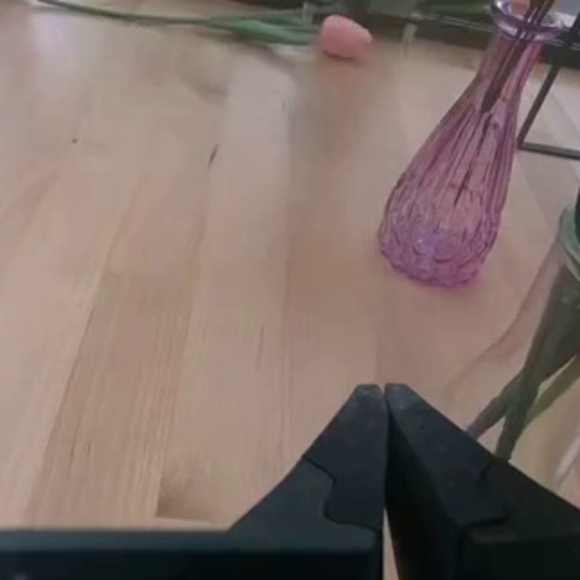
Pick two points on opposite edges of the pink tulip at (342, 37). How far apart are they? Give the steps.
Physical span ≈ 4.7 cm
Edges: (320, 30), (370, 47)
Span in pixels = √((370 − 320)² + (47 − 30)²) = 53 px
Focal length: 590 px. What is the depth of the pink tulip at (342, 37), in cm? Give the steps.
Distance from the camera = focal length × physical span / span in pixels = 590 × 4.7 / 53 = 52.3 cm
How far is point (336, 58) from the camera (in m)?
0.524
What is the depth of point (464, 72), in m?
0.557
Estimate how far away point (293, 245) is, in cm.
34.2
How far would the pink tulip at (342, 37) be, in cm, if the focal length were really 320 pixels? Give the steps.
Distance from the camera = focal length × physical span / span in pixels = 320 × 4.7 / 53 = 28.4 cm
